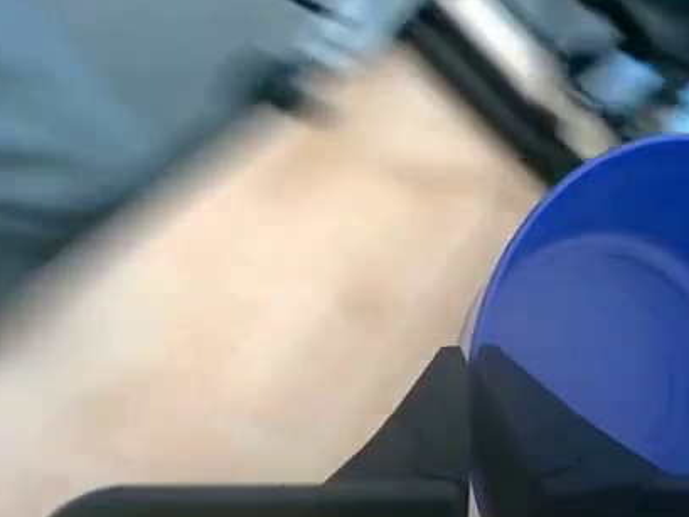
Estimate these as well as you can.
Between the point at (191, 150) and the point at (192, 388), what's the distance, in inches? No need to be exact. Reply in plain English. My estimate is 6 in.
So how far away from us is the point at (192, 388) in this picture, in inches? No need to be exact. Reply in plain English. Estimated at 13 in.
Is the point at (191, 150) farther from the camera than the point at (100, 246), or is it the other way around? Reply in plain English. The point at (191, 150) is more distant.
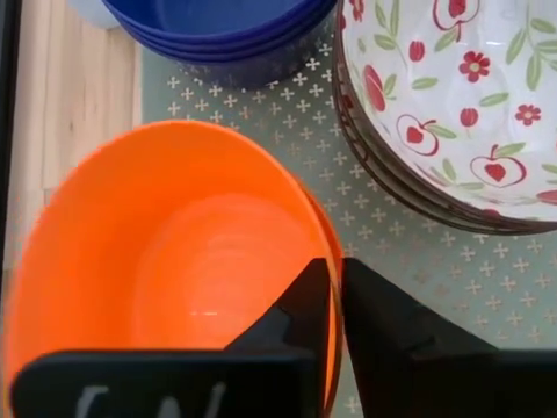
Between the point at (17, 69) and the point at (202, 202), what's the distance, in inches? No need to be exact. Reply in plain English. My estimate is 15 in.
So how far away from us is the point at (313, 307) in this picture, in inches? No need to be exact. Reply in plain English. Estimated at 3 in.
Is the point at (275, 76) farther from the camera than the point at (82, 245), or is it the other way around? Reply in plain English. The point at (275, 76) is more distant.
